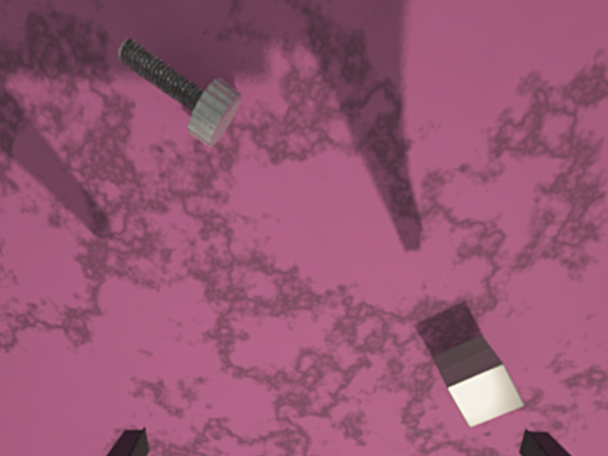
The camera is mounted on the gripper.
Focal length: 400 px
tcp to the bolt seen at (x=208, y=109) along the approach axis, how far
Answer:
4.0 cm
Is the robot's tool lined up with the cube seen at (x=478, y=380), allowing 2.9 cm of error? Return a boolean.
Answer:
false
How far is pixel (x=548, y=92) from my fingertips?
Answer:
12.7 cm
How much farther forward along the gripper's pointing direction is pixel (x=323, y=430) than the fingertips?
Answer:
5.9 cm
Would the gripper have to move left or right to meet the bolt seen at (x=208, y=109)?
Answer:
left
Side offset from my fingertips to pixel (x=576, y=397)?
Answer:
10.8 cm right
